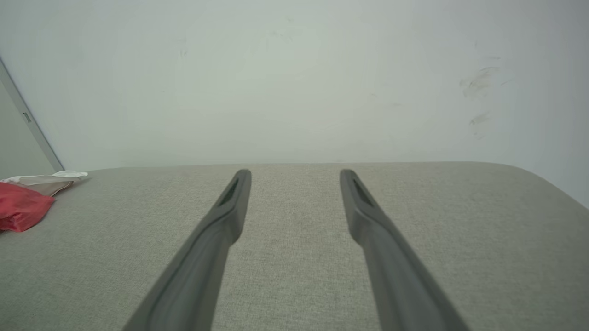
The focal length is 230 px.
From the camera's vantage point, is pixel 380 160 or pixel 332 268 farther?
pixel 380 160

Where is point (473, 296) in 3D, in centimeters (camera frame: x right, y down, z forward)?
(16.6, 12.3, 19.8)

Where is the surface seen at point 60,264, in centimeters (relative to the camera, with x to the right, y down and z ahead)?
(-30.9, 13.4, 27.8)

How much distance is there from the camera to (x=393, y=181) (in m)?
0.372

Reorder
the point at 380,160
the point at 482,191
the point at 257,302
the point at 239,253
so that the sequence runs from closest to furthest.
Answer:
the point at 257,302
the point at 239,253
the point at 482,191
the point at 380,160

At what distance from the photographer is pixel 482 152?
0.581 metres

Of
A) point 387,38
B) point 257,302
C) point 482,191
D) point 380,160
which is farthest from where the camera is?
point 380,160

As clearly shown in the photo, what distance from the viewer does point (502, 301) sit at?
0.190 meters

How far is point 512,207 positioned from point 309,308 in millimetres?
306

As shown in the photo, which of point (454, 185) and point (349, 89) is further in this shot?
point (349, 89)

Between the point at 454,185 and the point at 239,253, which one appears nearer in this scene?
the point at 239,253

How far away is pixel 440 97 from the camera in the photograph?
541mm

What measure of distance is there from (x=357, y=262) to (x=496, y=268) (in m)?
0.139

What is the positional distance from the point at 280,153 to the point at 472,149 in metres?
0.527

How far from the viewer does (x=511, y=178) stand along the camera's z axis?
1.172 feet

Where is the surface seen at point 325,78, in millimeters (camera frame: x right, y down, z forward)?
(80, -215, 567)

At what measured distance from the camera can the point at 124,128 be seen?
2.427 feet

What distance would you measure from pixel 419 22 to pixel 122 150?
0.975 meters

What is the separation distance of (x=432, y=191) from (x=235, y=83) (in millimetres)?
528

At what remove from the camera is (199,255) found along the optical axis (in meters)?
0.067

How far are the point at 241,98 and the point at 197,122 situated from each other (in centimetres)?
16.9

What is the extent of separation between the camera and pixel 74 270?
26.7 cm

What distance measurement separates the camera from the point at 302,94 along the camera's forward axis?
0.594m
